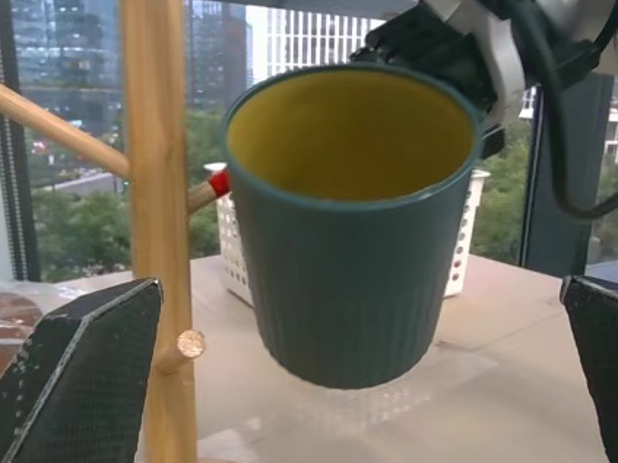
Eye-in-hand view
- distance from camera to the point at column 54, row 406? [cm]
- 6.2cm
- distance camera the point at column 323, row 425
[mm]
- 380mm
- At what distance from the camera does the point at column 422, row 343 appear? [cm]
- 22.6cm
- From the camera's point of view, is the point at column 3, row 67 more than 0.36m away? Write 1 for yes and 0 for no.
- 1
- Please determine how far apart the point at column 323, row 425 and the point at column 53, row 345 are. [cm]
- 33.5cm
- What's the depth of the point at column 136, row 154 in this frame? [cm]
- 20.0cm
